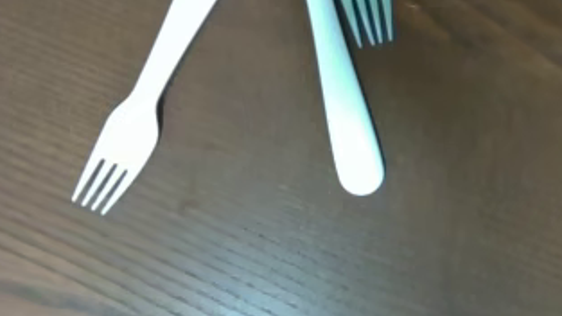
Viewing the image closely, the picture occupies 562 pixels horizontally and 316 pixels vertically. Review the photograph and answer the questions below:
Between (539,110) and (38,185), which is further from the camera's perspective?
(38,185)

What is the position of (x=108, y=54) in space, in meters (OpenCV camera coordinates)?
(-0.083, -0.051, 0.301)

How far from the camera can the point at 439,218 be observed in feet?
0.92

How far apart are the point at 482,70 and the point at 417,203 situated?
0.240ft

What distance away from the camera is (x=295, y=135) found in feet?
0.95

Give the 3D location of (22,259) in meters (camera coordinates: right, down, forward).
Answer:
(-0.125, 0.050, 0.305)

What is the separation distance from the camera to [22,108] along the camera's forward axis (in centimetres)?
30.6

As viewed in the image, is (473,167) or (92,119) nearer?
(473,167)

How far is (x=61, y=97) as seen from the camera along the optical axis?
0.30 meters

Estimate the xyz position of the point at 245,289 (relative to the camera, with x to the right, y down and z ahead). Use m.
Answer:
(-0.017, 0.065, 0.292)

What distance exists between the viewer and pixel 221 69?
294 mm

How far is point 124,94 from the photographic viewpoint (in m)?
0.30

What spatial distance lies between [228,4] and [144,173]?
93 millimetres

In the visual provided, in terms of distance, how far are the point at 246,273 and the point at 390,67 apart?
0.406 ft

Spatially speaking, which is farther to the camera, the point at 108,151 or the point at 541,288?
the point at 108,151

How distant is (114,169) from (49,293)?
0.07 metres

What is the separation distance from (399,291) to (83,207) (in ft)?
0.53

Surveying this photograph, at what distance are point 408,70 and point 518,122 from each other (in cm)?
6.0

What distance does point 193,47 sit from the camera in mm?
296

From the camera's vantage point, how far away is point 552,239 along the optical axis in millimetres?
273

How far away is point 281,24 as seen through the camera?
0.29 m
